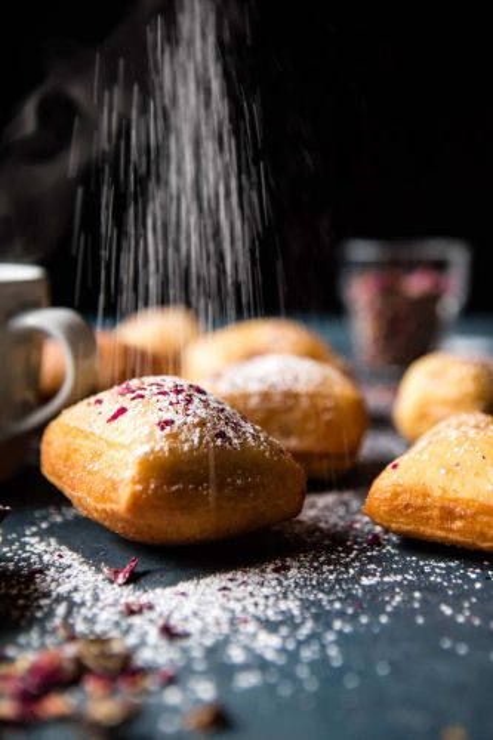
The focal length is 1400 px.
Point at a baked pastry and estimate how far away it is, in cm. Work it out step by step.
Location: (169, 465)
Edge pixels: (42, 441), (302, 492)
Span in pixels = √((302 - 42)² + (492 - 441)²) = 265 px
Actual span ≈ 7.8 cm
Depth = focal length · actual span / span in pixels = 1400 · 7.8 / 265 = 41.2 cm
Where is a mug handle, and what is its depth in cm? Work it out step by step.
Location: (73, 357)
Edge pixels: (46, 421), (65, 308)
Span in pixels = √((65 - 46)² + (421 - 308)²) = 115 px
Actual span ≈ 3.9 cm
Depth = focal length · actual span / span in pixels = 1400 · 3.9 / 115 = 47.5 cm
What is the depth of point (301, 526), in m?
0.442
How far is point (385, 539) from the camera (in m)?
0.429
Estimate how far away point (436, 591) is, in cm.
38.7
